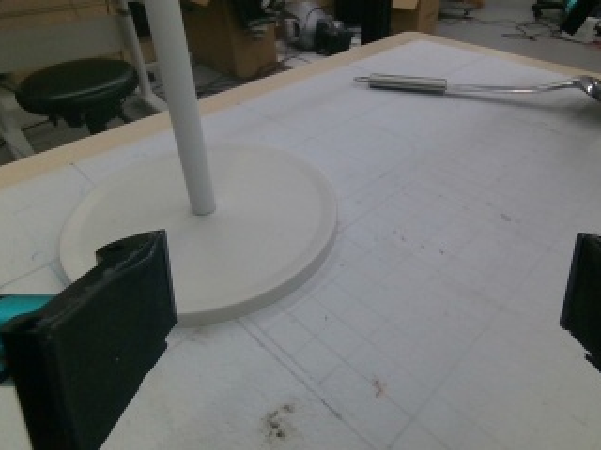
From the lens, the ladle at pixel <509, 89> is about 518 mm away.
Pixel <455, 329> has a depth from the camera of 245 mm.
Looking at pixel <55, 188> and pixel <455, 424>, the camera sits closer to pixel <455, 424>.
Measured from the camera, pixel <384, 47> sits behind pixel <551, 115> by 219 mm.
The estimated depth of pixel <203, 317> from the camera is 254 mm.
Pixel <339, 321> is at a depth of 254 mm.
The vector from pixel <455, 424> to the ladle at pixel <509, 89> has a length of 467 mm.
